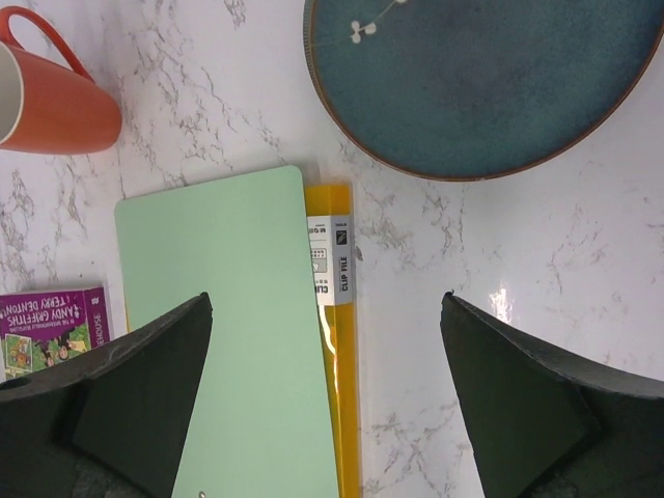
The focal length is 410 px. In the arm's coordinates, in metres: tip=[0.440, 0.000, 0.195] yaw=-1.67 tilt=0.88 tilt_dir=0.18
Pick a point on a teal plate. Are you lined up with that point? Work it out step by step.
Teal plate: pixel (448, 88)
Going straight down, the gripper lands at: (401, 269)
Error right in the picture: about 0.037 m
Error up in the picture: about 0.128 m
Picture right, in the arm's axes = (cos(yaw), sin(yaw)) = (cos(-1.67), sin(-1.67)) = (-0.099, -0.995)
Picture up, in the arm's axes = (-sin(yaw), cos(yaw)) = (0.995, -0.099)
Move = error right * picture right + error up * picture up = 0.037 * (-0.099, -0.995) + 0.128 * (0.995, -0.099) = (0.124, -0.049) m
Target = tip + move = (0.440, 0.000) + (0.124, -0.049) = (0.564, -0.049) m
Distance to move = sqrt(0.124^2 + (-0.049)^2) = 0.133 m
Lined up (within 0.02 m)? 0.133 >= 0.02, so no
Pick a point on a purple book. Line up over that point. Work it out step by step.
Purple book: pixel (47, 327)
Going straight down, the gripper lands at: (401, 269)
Error right in the picture: about -0.363 m
Error up in the picture: about -0.065 m
Picture right, in the arm's axes = (cos(yaw), sin(yaw)) = (cos(-1.67), sin(-1.67)) = (-0.099, -0.995)
Picture up, in the arm's axes = (-sin(yaw), cos(yaw)) = (0.995, -0.099)
Move = error right * picture right + error up * picture up = -0.363 * (-0.099, -0.995) + (-0.065) * (0.995, -0.099) = (-0.029, 0.368) m
Target = tip + move = (0.440, 0.000) + (-0.029, 0.368) = (0.411, 0.368) m
Distance to move = sqrt((-0.029)^2 + 0.368^2) = 0.369 m
Lined up before the move (within 0.02 m)? 0.369 >= 0.02, so no
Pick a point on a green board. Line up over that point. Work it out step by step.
Green board: pixel (229, 239)
Going straight down, the gripper lands at: (401, 269)
Error right in the picture: about -0.145 m
Error up in the picture: about 0.025 m
Picture right, in the arm's axes = (cos(yaw), sin(yaw)) = (cos(-1.67), sin(-1.67)) = (-0.099, -0.995)
Picture up, in the arm's axes = (-sin(yaw), cos(yaw)) = (0.995, -0.099)
Move = error right * picture right + error up * picture up = -0.145 * (-0.099, -0.995) + 0.025 * (0.995, -0.099) = (0.039, 0.142) m
Target = tip + move = (0.440, 0.000) + (0.039, 0.142) = (0.479, 0.142) m
Distance to move = sqrt(0.039^2 + 0.142^2) = 0.147 m
Lined up before the move (within 0.02 m)? 0.147 >= 0.02, so no
